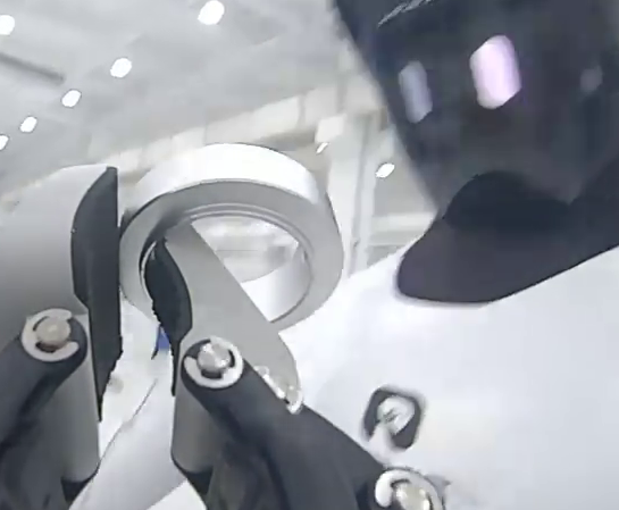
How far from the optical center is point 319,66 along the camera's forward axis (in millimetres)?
6830

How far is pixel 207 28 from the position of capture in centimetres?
608.4

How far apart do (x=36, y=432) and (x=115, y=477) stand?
510mm

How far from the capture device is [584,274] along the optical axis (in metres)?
0.359

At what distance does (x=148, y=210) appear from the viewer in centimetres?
11.8

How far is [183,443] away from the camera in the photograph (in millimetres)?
94

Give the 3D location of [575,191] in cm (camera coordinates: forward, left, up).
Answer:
(39.2, -15.9, 4.0)

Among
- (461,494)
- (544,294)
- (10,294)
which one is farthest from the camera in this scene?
(544,294)

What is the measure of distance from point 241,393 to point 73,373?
0.086 ft

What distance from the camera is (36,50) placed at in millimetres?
6230

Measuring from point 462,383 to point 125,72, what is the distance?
289.95 inches

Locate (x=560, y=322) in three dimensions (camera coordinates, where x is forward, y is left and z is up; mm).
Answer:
(333, -126, -34)

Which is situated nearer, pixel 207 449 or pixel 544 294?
pixel 207 449

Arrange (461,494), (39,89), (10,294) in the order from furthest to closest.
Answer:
(39,89) > (461,494) > (10,294)

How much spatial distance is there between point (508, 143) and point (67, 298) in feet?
1.136

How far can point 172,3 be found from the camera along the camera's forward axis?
18.518 ft

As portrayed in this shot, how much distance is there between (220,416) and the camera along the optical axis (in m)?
0.085

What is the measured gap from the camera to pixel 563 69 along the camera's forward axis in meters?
0.362

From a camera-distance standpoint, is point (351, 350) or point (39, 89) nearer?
point (351, 350)

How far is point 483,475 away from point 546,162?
197 mm

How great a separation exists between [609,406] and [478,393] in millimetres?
53

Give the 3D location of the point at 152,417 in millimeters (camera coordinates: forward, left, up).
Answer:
(526, 149, -162)
